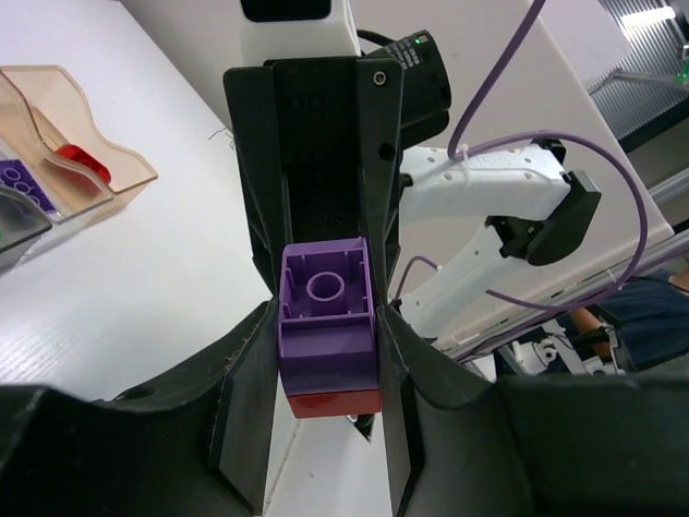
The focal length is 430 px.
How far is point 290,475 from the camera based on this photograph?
50.3 centimetres

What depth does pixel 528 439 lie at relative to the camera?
1.29 inches

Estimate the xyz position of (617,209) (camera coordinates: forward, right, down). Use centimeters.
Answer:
(79.4, 51.4, -9.1)

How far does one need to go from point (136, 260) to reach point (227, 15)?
55.7cm

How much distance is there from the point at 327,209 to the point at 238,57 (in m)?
0.732

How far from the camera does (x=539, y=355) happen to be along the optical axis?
59.84 inches

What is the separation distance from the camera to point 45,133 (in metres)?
0.494

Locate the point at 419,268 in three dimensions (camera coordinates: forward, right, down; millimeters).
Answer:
(946, 165, 23)

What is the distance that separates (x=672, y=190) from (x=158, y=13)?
113.2 cm

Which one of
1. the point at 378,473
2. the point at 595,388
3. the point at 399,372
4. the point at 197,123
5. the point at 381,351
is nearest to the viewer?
the point at 595,388

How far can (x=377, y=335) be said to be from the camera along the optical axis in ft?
0.431

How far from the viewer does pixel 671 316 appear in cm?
135.7

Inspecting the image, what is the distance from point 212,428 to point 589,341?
104.7 cm

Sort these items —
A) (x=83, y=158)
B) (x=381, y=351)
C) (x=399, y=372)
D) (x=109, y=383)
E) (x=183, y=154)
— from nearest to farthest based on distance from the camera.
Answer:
(x=399, y=372)
(x=381, y=351)
(x=109, y=383)
(x=83, y=158)
(x=183, y=154)

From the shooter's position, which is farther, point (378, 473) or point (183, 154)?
point (183, 154)

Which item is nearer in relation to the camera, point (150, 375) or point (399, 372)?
point (399, 372)

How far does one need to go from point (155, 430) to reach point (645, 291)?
5.820 ft

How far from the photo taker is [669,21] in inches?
120.50

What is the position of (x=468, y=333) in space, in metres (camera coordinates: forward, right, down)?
(0.963, 0.280, 0.169)

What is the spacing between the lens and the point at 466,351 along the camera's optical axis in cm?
96.9

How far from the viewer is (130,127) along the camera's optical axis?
2.035ft
